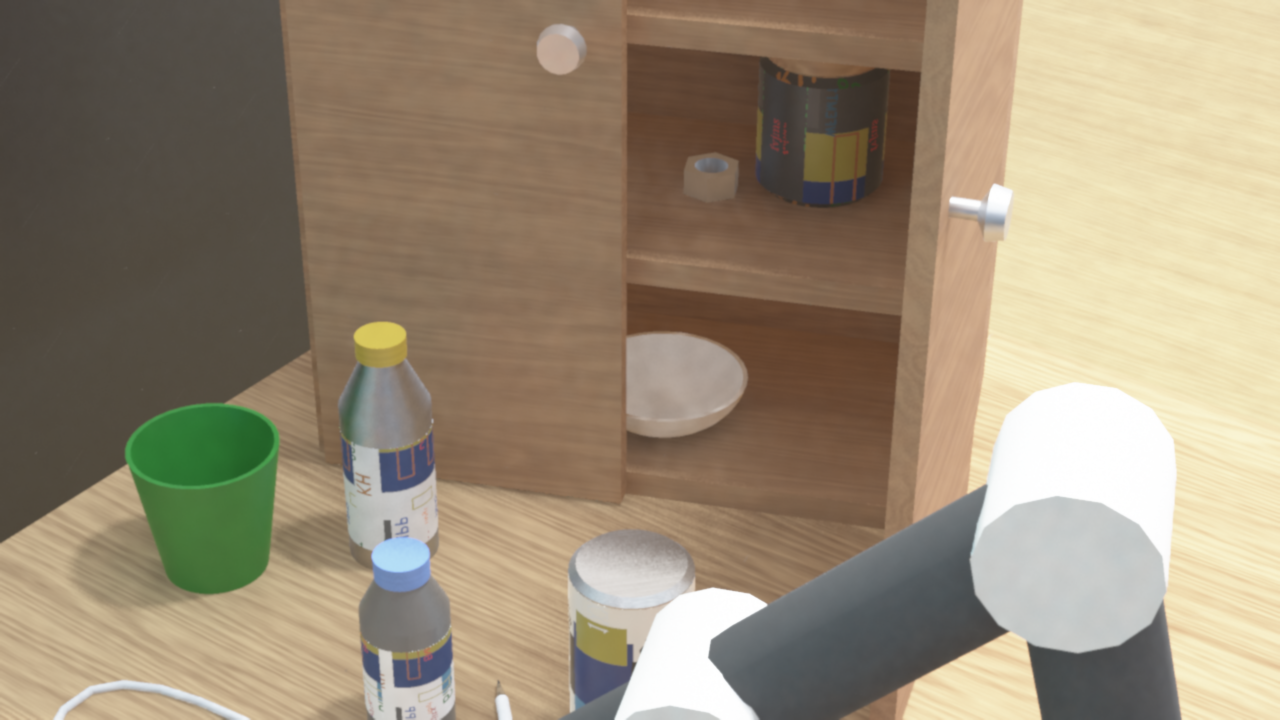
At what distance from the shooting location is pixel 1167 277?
3.41 metres

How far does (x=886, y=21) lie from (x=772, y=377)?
0.34 metres

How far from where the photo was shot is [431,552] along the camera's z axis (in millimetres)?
1318

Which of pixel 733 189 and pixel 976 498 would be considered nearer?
pixel 976 498

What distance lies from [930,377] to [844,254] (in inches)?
9.37

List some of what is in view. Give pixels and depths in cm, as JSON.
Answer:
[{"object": "bowl", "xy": [679, 383], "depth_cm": 144.8}, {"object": "jar", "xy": [820, 131], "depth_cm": 130.8}]

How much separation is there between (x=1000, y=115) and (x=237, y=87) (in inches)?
27.73

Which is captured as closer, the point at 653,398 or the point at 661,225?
the point at 661,225

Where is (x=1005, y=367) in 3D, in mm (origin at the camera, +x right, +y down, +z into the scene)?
(256, 5, 1510)

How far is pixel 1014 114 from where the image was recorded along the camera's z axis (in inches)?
154.07

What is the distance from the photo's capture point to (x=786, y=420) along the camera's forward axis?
4.660ft

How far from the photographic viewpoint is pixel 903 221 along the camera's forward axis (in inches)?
52.27

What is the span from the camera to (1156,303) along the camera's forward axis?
10.962 ft

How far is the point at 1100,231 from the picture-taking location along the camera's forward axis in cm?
353.8

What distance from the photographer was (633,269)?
129.1 cm

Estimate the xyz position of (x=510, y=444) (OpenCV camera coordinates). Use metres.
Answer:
(-0.082, 0.053, 1.360)

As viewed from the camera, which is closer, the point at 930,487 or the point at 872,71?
the point at 930,487

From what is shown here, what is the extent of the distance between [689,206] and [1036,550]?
682 millimetres
